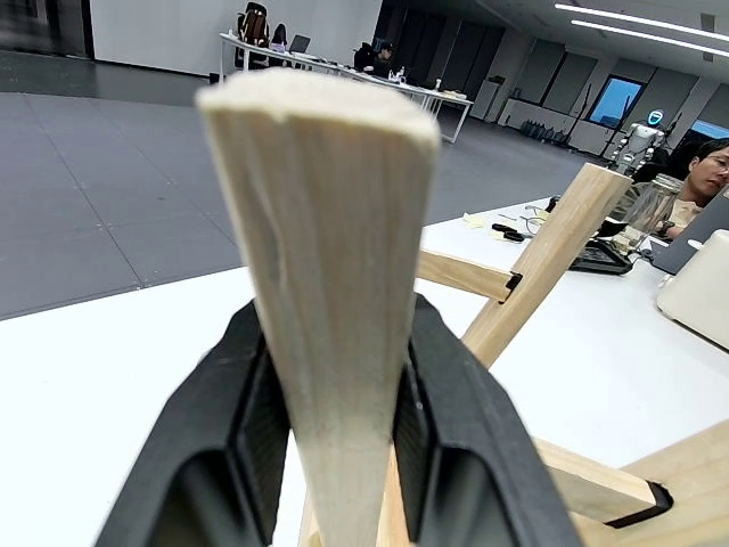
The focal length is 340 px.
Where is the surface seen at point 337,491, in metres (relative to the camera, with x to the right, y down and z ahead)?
(-0.005, 0.052, 0.087)

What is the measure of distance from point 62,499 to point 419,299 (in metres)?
0.265

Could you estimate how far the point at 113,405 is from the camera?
0.262 meters

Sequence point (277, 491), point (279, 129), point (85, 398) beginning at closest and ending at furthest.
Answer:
point (279, 129)
point (277, 491)
point (85, 398)

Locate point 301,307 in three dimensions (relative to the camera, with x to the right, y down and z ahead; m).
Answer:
(-0.009, 0.004, 0.054)

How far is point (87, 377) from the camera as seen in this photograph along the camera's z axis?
0.900 feet

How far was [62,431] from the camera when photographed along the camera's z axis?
0.779 feet

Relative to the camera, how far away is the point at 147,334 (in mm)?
323

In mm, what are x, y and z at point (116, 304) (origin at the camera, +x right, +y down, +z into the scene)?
(-237, 20, 339)

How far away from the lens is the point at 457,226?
2.556 ft

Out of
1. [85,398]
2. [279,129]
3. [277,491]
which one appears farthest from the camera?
[85,398]

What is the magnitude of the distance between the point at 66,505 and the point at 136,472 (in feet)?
0.765

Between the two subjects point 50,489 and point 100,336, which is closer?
point 50,489

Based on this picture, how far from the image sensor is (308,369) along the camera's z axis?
61mm

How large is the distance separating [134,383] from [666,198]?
1079mm

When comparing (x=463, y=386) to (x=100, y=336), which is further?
(x=100, y=336)

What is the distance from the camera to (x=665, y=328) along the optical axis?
59.7 cm

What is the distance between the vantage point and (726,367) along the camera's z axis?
0.540 meters

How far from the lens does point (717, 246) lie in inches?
22.73

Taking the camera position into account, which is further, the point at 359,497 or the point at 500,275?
the point at 500,275

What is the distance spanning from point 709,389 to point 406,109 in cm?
66.1

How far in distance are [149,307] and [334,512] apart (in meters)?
0.331
